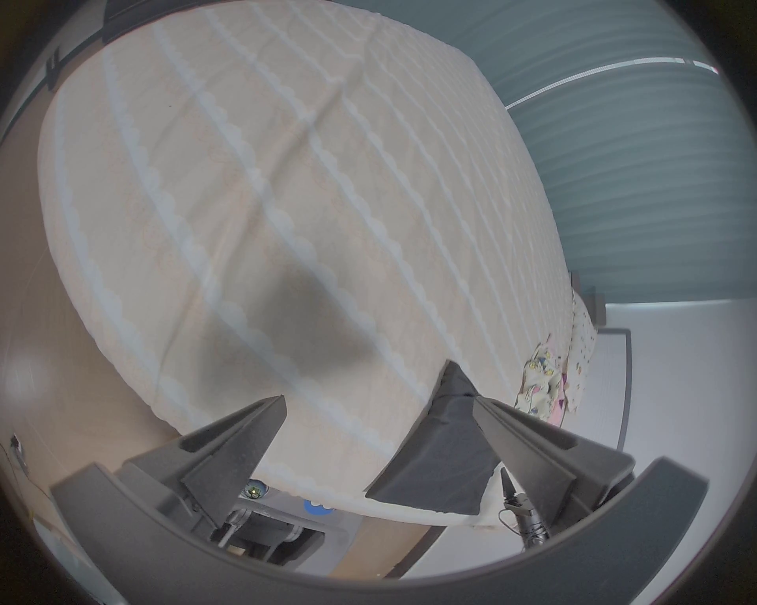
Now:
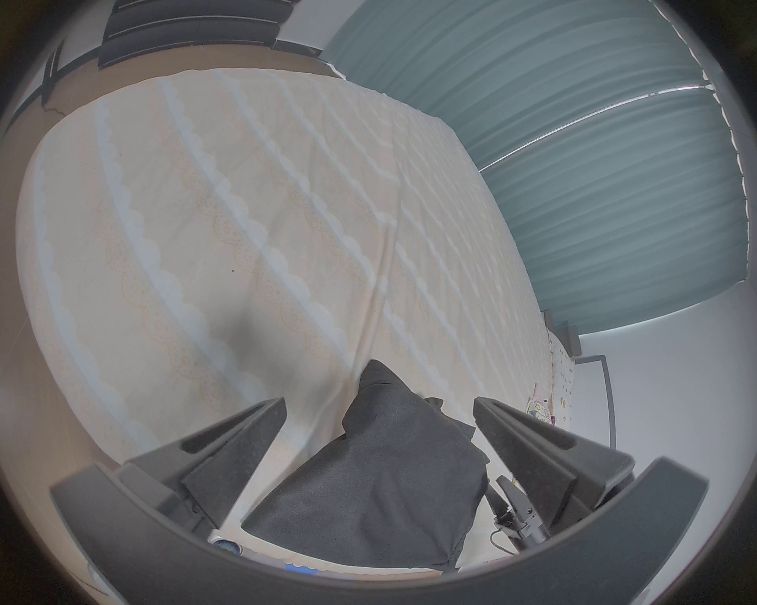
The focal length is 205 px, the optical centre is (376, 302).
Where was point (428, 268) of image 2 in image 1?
[391, 130]
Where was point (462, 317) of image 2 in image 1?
[440, 194]
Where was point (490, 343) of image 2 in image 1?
[485, 246]
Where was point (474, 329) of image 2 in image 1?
[459, 216]
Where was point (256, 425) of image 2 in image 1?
on the gripper
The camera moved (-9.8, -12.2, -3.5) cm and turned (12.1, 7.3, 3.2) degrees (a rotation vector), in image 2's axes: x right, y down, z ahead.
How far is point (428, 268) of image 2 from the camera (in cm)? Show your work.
Same point in image 1: (391, 130)
Lens distortion: too large to triangulate
Estimated depth ≈ 29.4 cm
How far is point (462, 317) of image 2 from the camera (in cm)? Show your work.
Same point in image 1: (440, 194)
Lens distortion: too large to triangulate
Estimated depth ≈ 33.3 cm
